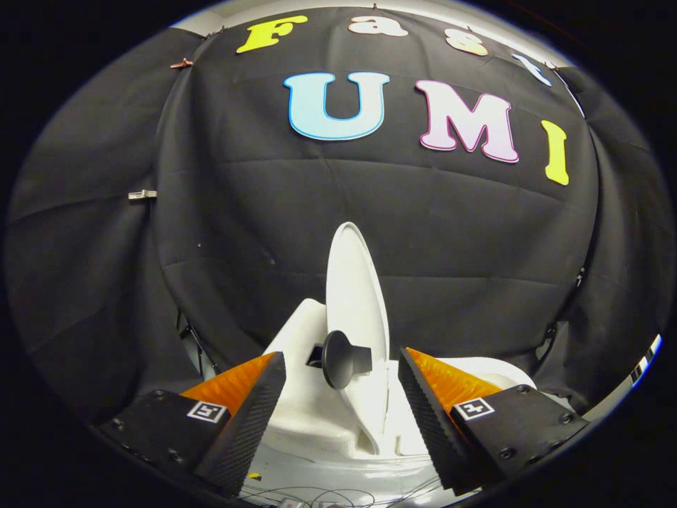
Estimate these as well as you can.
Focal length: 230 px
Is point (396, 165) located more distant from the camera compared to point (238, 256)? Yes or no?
no
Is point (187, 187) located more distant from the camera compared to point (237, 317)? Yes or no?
no
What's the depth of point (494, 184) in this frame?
61.7 cm
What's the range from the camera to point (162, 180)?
68.1 cm
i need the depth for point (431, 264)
72.0 cm
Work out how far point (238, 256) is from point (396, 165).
63.3 cm
